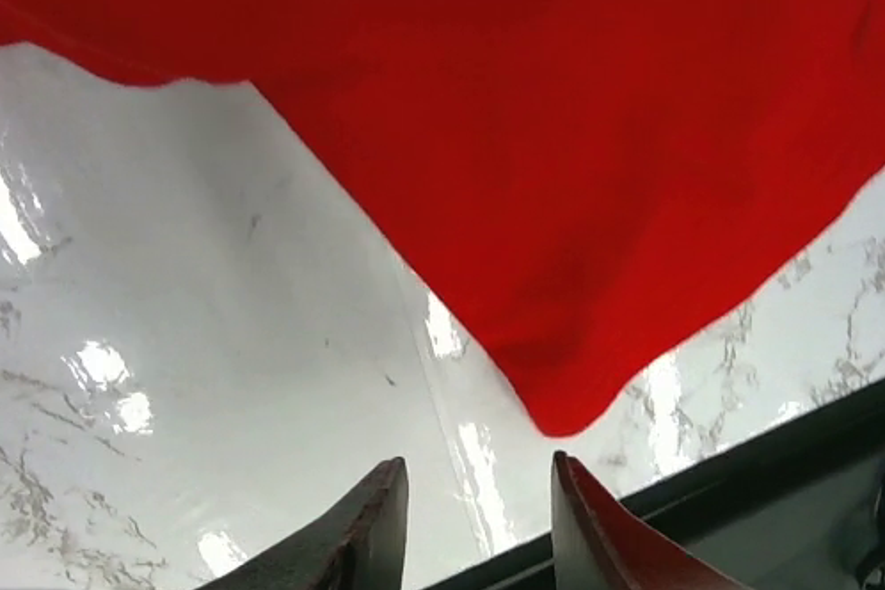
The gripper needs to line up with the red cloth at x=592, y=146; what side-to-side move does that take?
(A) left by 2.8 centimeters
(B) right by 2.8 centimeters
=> B
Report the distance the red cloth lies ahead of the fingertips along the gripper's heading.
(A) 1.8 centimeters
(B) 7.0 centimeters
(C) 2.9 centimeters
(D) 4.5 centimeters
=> B
